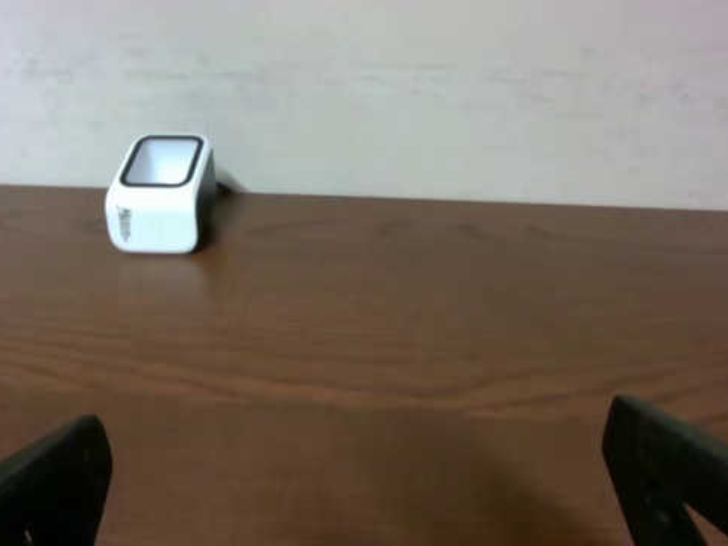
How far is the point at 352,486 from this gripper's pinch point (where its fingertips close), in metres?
0.197

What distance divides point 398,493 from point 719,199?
0.556 meters

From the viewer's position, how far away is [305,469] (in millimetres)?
281

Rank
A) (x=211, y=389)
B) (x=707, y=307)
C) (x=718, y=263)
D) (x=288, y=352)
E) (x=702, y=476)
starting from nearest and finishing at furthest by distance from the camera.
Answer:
(x=702, y=476)
(x=211, y=389)
(x=288, y=352)
(x=707, y=307)
(x=718, y=263)

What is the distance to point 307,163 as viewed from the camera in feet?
1.903

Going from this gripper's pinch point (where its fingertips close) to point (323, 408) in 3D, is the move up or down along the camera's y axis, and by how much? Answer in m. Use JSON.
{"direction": "down", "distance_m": 0.054}

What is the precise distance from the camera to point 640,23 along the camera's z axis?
0.492 meters

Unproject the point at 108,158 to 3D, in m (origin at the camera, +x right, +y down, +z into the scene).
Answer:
(-0.311, -0.139, 0.582)

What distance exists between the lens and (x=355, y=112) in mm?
547

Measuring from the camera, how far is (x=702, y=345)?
0.389m

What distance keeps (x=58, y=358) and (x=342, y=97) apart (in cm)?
37.4

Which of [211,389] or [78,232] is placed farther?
[78,232]

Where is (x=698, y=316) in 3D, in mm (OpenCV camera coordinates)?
(281, 36, 423)

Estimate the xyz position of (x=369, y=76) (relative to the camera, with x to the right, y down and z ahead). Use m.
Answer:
(0.005, -0.210, 0.525)

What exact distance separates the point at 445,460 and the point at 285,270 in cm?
24.0

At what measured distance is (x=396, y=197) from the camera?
60.5cm

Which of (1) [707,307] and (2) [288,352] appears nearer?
(2) [288,352]

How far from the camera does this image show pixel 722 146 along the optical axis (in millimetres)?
559

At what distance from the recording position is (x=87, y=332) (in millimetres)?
374

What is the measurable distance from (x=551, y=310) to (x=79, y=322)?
389mm

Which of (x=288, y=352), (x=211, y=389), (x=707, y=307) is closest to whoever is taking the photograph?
(x=211, y=389)

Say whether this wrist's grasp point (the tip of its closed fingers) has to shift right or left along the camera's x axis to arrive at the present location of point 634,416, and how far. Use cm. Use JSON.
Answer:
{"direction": "right", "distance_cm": 5.1}

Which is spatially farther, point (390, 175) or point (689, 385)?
point (390, 175)

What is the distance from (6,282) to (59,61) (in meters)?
0.259

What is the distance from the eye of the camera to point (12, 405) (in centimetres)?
30.9

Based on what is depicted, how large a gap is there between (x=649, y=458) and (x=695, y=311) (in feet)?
1.364

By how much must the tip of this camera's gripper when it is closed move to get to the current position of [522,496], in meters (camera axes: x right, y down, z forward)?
(0.090, 0.088, 0.176)
